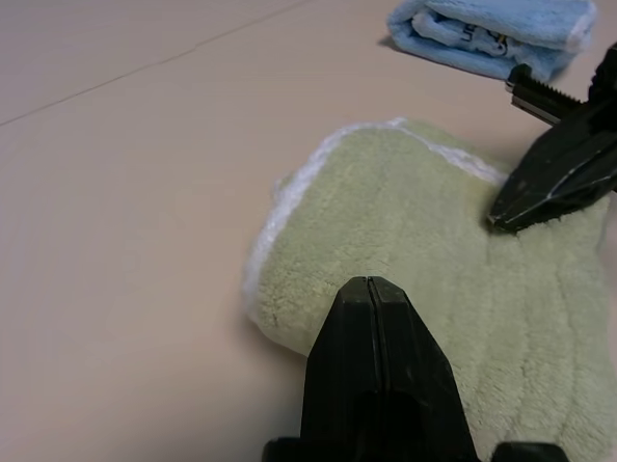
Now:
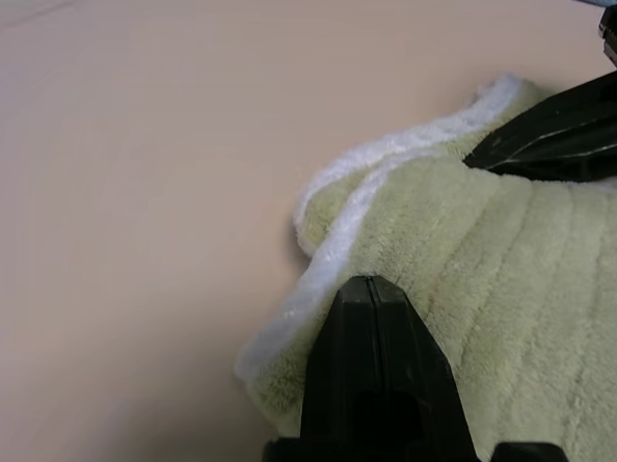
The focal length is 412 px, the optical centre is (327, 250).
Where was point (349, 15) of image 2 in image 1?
[304, 99]
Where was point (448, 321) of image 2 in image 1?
hidden
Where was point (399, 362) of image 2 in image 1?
on the gripper
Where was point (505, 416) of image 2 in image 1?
hidden
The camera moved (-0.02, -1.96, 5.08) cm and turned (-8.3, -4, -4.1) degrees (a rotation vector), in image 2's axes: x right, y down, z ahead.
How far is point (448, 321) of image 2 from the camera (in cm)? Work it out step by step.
Match in image 1: hidden, so can't triangulate
Estimated depth ≈ 16.0 cm
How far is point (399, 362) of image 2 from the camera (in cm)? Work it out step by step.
Match in image 1: it moves with the camera, so can't triangulate
Estimated depth ≈ 11.3 cm
